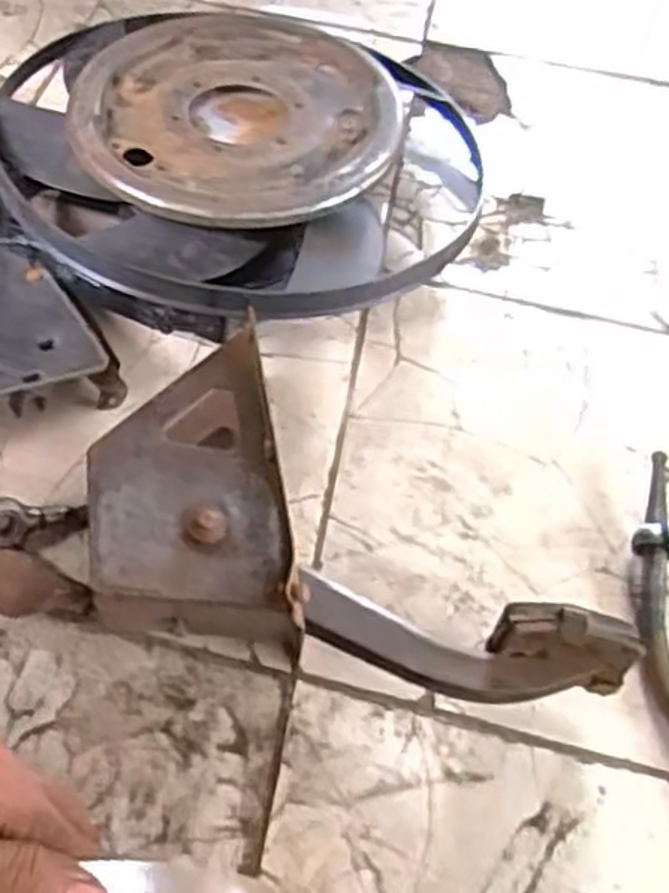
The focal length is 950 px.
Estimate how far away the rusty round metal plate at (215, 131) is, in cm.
87.6
